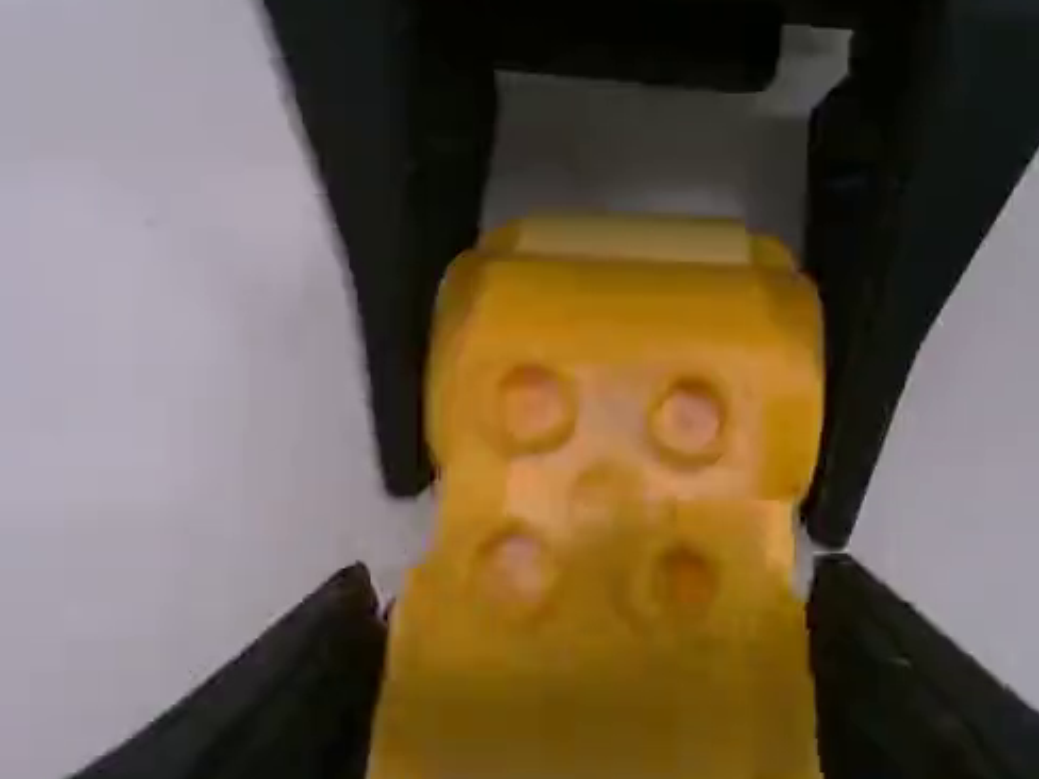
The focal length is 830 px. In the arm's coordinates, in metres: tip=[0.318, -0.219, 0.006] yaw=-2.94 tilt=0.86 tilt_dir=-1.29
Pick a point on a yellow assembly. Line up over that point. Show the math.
Yellow assembly: pixel (607, 522)
Spot straight below the gripper: (598, 606)
Error right in the image ≈ 0.001 m
Error up in the image ≈ 0.009 m
Image right, in the arm's axes = (cos(yaw), sin(yaw)) = (cos(-2.94), sin(-2.94)) = (-0.980, -0.200)
Image up, in the arm's axes = (-sin(yaw), cos(yaw)) = (0.200, -0.980)
Move = error right × image right + error up × image up = 0.001 × (-0.980, -0.200) + 0.009 × (0.200, -0.980) = (0.001, -0.009) m
Goal = tip + move = (0.318, -0.219) + (0.001, -0.009) = (0.319, -0.228) m
Length of the move = √(0.001² + (-0.009)²) = 0.009 m
Lined up before the move (within 0.02 m)? 0.009 < 0.02, so yes
